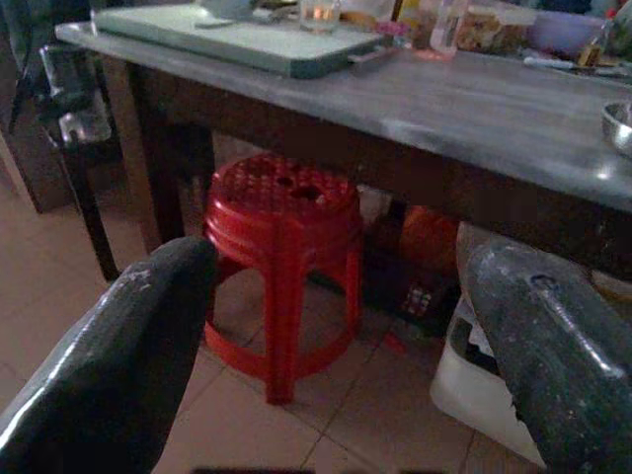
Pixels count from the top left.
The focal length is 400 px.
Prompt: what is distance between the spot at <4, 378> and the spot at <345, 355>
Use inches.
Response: 30.0

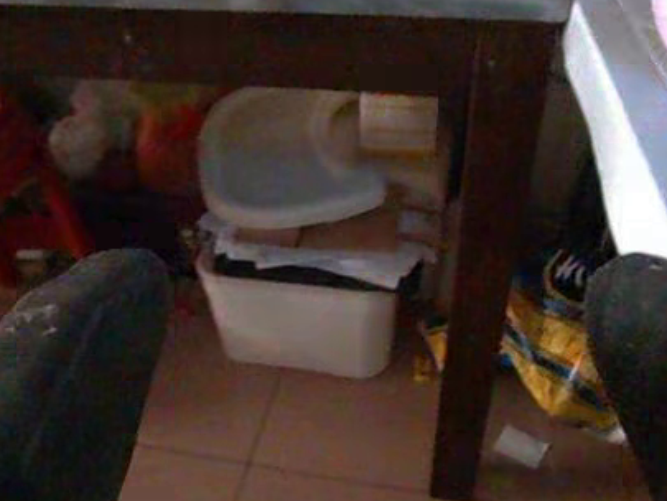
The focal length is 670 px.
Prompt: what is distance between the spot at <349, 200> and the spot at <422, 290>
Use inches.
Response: 6.9

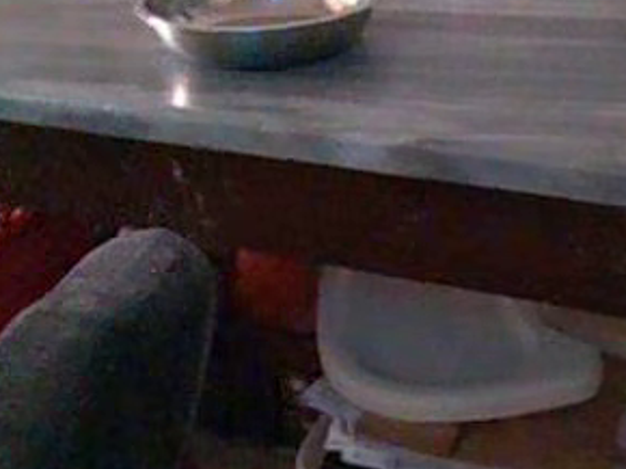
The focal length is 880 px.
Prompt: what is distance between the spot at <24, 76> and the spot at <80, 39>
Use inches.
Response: 2.5

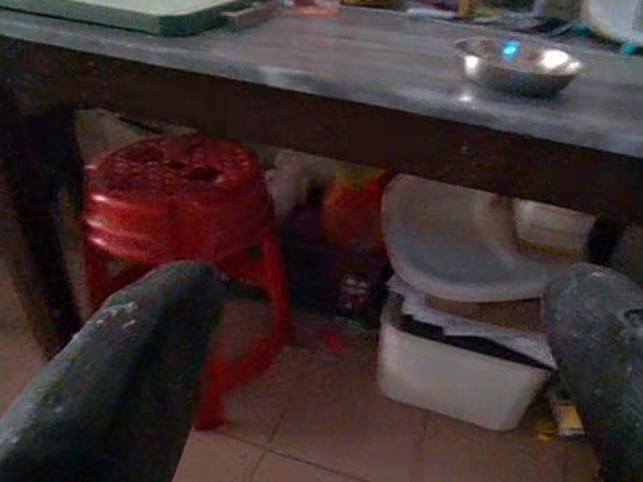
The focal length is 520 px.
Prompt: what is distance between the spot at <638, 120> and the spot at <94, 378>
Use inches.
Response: 21.4

